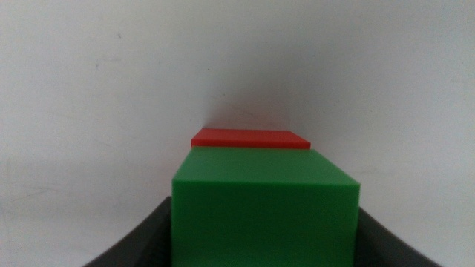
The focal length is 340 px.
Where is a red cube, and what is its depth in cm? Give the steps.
Position in the image: (251, 139)
Opposite edges: (193, 137), (305, 139)
Apparent size = √((305 - 193)² + (139 - 137)²) = 112 px
Real size ≈ 5.8 cm
Distance from the camera = focal length × real size / apparent size = 340 × 5.8 / 112 = 17.6 cm
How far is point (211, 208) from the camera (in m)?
0.106
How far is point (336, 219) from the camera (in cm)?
10.4
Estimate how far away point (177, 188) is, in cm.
10.7
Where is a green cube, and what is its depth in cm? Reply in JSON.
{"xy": [265, 215], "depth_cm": 10.6}
